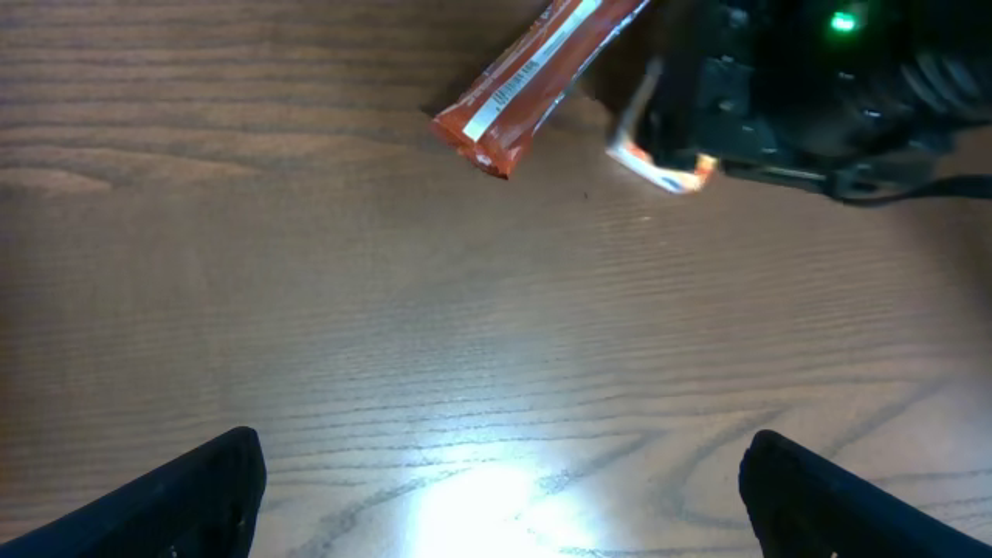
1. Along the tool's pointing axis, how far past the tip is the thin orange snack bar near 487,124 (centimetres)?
19.8 cm
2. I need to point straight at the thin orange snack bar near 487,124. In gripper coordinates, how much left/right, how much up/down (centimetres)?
0.6 cm to the left, 3.0 cm up
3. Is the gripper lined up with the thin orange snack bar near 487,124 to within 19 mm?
no
